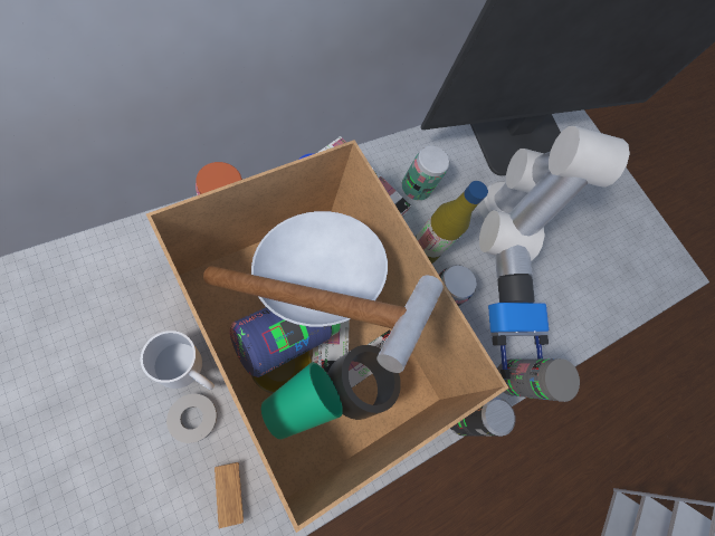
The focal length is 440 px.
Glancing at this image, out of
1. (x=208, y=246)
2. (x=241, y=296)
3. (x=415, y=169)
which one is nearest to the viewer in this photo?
(x=208, y=246)

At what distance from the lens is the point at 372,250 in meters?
0.613

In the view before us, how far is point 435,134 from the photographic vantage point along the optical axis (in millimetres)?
962

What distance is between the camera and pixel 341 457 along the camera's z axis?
690mm

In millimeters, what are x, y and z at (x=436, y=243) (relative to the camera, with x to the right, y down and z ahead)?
(135, -41, 759)

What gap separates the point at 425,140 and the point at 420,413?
0.565 m

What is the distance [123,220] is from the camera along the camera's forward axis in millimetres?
753

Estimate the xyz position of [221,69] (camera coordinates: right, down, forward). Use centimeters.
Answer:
(-24.8, -36.3, 80.7)

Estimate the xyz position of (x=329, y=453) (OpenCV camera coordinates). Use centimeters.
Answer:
(-4.4, 29.0, 68.8)

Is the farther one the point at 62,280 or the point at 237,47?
the point at 237,47

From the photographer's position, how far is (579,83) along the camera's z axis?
851 millimetres

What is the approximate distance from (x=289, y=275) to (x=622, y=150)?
50.7 centimetres

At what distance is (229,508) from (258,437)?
0.101 metres

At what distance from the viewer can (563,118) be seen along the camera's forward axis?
1.062 meters

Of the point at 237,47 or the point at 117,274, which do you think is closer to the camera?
the point at 117,274

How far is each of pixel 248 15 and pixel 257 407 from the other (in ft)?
2.094

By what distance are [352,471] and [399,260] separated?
300 millimetres

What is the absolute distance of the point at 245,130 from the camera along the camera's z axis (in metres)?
0.994

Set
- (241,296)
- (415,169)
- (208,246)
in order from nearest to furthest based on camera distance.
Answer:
(208,246) < (241,296) < (415,169)

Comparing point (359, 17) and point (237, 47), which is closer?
point (237, 47)

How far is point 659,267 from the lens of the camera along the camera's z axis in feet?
3.156

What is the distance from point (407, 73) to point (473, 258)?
524 mm

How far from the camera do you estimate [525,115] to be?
2.978 ft
